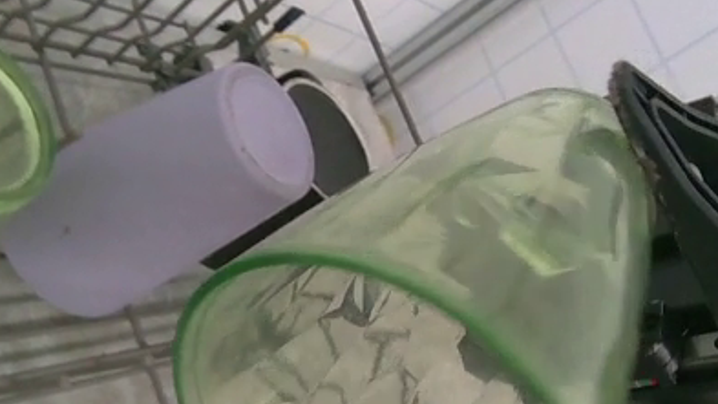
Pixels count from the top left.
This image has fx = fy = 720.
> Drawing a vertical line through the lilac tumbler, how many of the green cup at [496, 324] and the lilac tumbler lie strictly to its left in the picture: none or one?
none
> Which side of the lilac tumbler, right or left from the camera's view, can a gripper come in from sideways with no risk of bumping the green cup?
left
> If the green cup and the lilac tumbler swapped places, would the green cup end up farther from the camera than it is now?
yes
